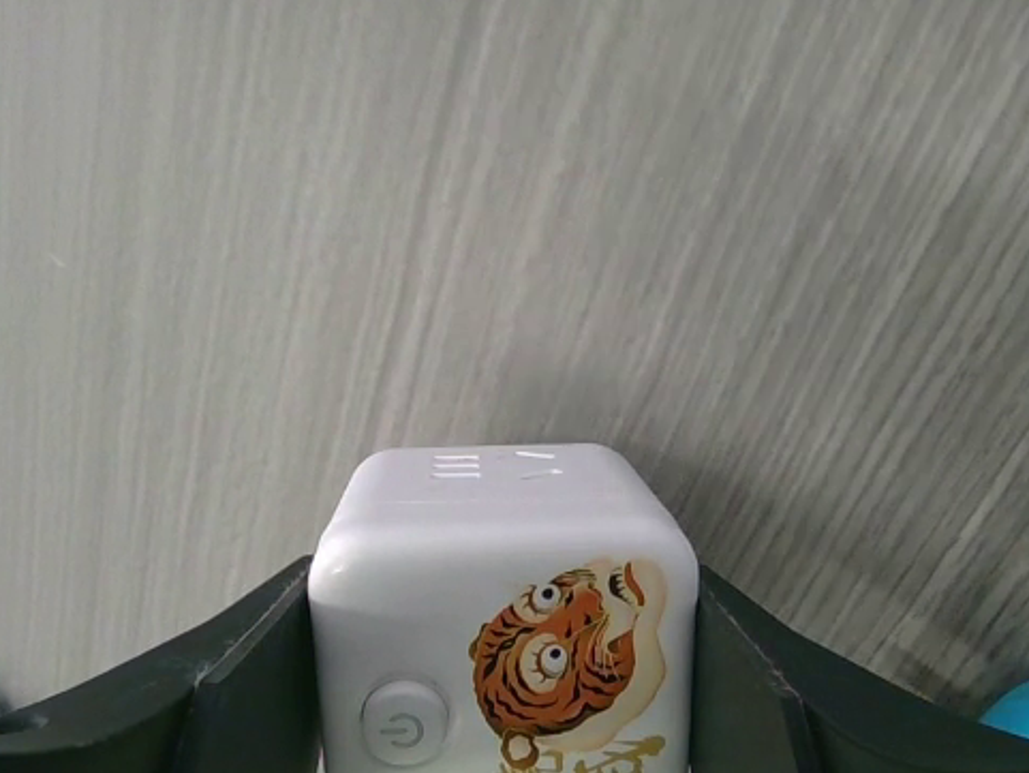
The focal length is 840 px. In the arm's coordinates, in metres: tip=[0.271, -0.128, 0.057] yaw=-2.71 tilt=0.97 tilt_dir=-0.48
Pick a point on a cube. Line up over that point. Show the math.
Cube: at (503, 658)
Going straight down, the gripper lands at: (643, 544)
Error right in the image ≈ 0.023 m (measured parallel to the ground, though from here the point appears left of the landing spot)
Error up in the image ≈ 0.000 m
Image right, in the arm's axes = (cos(yaw), sin(yaw)) = (cos(-2.71), sin(-2.71)) = (-0.908, -0.418)
Image up, in the arm's axes = (-sin(yaw), cos(yaw)) = (0.418, -0.908)
Move = error right · image right + error up · image up = 0.023 · (-0.908, -0.418) + 0.000 · (0.418, -0.908) = (-0.021, -0.010) m
Target = tip + move = (0.271, -0.128) + (-0.021, -0.010) = (0.250, -0.138) m
Distance to move = √((-0.021)² + (-0.010)²) = 0.023 m
Lined up to begin with (within 0.02 m)? 0.023 ≥ 0.02, so no
